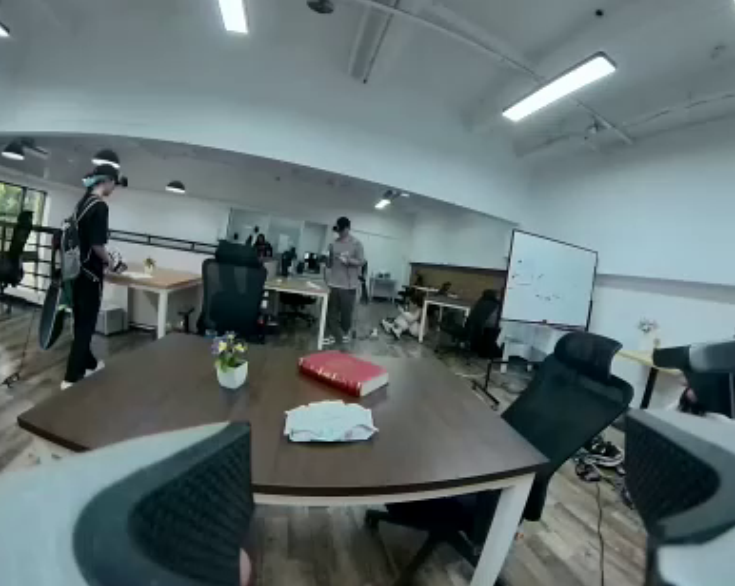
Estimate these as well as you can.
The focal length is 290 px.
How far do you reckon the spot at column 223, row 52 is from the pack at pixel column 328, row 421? I'd say 4.2 m.
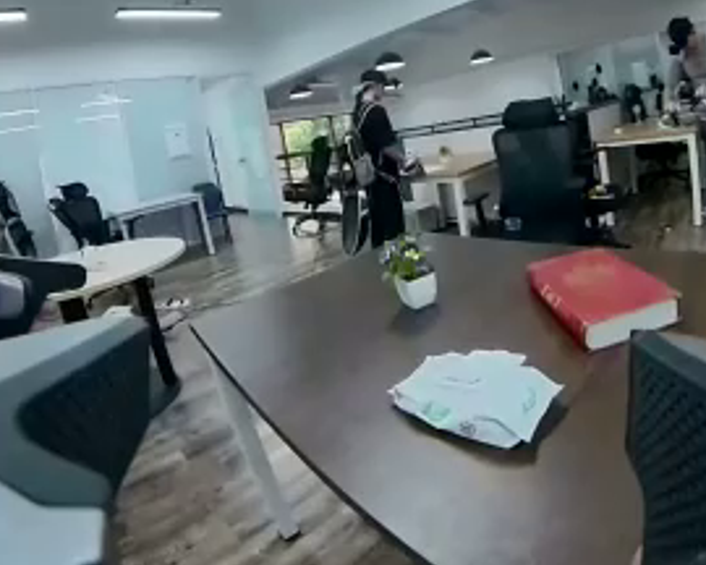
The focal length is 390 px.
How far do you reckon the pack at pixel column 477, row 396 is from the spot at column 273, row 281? I'd say 3.3 m.
